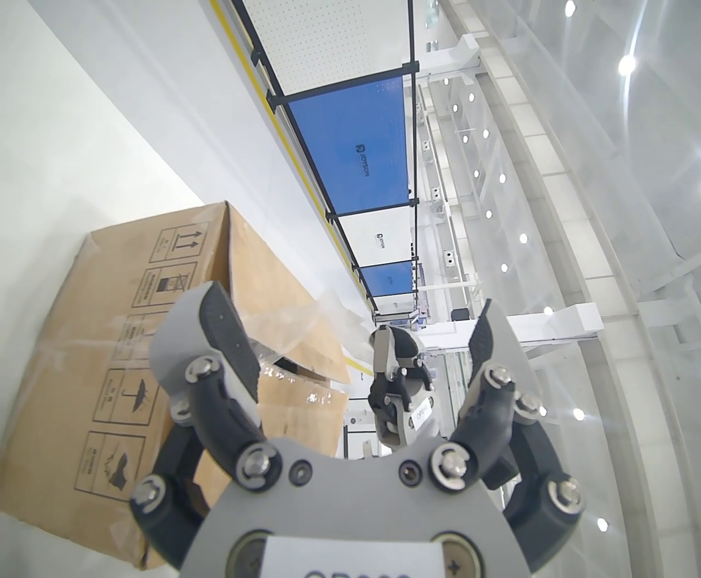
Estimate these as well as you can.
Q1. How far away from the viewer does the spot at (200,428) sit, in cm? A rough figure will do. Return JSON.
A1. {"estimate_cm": 7}

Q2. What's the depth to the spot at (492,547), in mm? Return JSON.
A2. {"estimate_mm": 46}

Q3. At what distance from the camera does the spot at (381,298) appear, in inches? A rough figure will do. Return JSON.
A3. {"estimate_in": 213}

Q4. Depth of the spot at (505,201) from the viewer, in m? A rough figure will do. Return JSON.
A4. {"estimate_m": 6.01}

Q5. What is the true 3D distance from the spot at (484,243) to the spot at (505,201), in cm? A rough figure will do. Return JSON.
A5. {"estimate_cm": 109}

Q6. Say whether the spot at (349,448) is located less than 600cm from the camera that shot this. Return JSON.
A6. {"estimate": true}

